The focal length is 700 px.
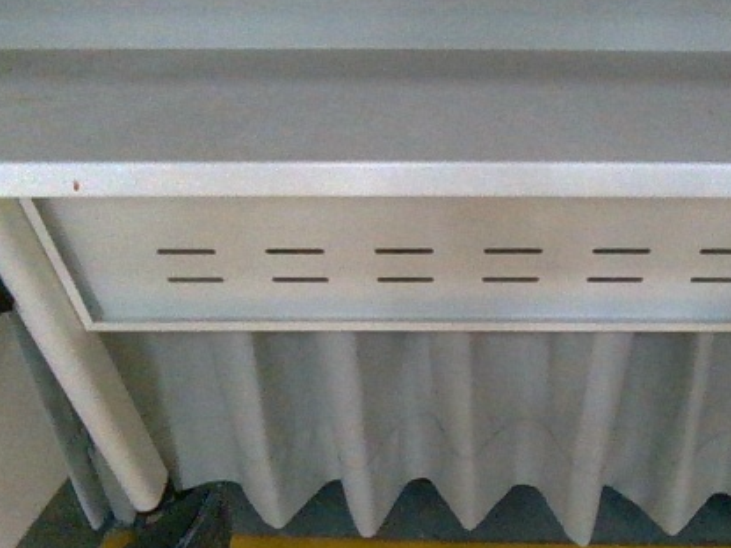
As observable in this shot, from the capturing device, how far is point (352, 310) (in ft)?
1.958

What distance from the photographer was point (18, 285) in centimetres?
55.2

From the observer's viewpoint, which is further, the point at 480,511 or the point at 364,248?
the point at 480,511

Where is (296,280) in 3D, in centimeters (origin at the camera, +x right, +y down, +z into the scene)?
(-5.5, 0.6, 57.8)

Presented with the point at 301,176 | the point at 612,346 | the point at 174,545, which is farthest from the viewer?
the point at 612,346

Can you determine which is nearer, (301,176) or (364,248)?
(301,176)

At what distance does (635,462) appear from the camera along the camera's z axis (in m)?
0.766

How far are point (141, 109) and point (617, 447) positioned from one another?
1.966 feet

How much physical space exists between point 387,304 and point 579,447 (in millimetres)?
267

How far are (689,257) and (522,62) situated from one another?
0.656ft

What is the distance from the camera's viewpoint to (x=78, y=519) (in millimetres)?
755

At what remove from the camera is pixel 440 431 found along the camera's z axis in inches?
29.38

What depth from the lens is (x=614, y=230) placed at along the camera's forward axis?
52.9 cm

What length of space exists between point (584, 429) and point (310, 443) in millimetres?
302

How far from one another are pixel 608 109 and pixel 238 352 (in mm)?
406

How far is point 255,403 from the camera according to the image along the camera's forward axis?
0.711m

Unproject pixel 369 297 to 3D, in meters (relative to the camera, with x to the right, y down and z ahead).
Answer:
(0.005, 0.020, 0.588)

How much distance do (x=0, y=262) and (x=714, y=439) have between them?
0.710m

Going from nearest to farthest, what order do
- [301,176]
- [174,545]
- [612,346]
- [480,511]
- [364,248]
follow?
[174,545], [301,176], [364,248], [612,346], [480,511]

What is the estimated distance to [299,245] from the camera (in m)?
0.558

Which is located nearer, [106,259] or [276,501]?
[106,259]

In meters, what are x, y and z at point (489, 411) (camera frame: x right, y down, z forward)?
(0.131, 0.145, 0.722)

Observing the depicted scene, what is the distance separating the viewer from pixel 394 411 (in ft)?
2.472
